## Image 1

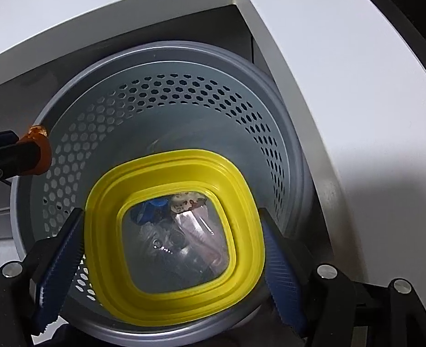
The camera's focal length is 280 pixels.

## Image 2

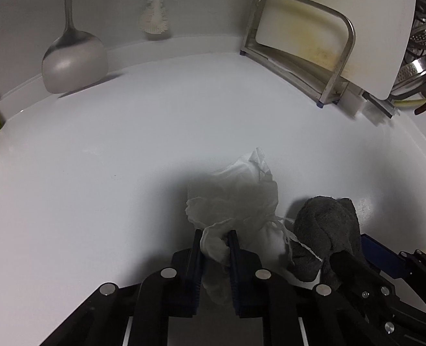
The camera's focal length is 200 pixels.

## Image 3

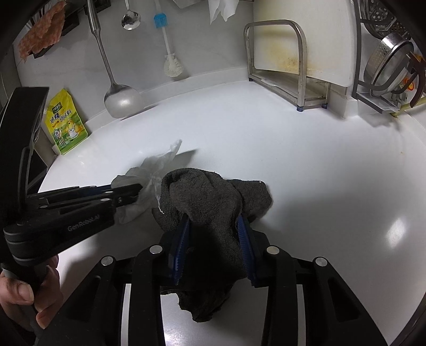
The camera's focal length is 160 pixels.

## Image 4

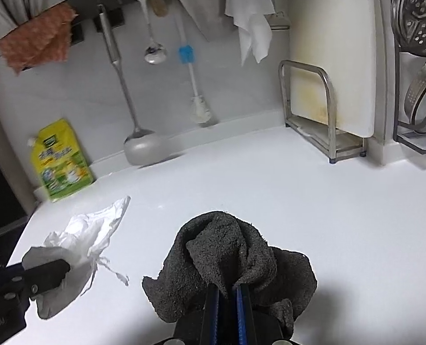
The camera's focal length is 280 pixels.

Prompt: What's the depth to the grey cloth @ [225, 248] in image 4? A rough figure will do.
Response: About 13 centimetres from the camera.

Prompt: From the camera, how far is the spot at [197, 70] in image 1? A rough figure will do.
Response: Close to 26 centimetres.

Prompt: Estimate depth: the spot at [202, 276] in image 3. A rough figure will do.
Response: That's 9 centimetres.

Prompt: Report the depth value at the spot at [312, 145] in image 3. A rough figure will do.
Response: The depth is 19 centimetres.

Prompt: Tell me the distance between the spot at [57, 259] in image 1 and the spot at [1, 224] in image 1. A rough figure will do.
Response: Somewhere around 88 centimetres.

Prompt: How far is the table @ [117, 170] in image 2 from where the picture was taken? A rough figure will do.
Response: 16 centimetres, roughly.

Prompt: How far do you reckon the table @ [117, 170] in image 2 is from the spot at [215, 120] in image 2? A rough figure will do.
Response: Around 12 centimetres.

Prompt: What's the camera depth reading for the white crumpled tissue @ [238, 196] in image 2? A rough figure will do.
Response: About 14 centimetres.

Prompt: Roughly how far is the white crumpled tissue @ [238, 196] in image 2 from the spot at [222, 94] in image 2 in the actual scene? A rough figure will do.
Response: Best guess: 17 centimetres.

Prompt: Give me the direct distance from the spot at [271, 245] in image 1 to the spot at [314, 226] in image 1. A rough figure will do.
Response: I get 9 centimetres.

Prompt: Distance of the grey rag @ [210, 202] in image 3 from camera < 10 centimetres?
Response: No

